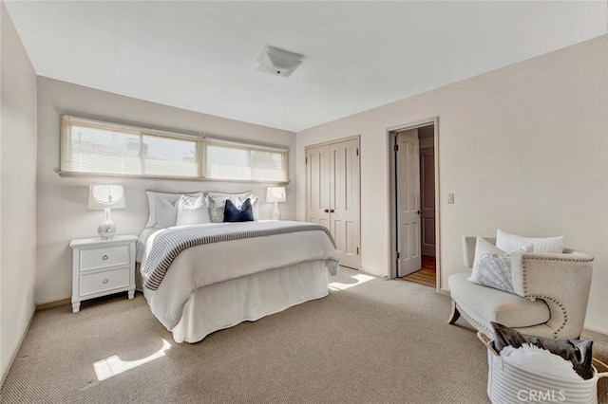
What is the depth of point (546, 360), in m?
1.27
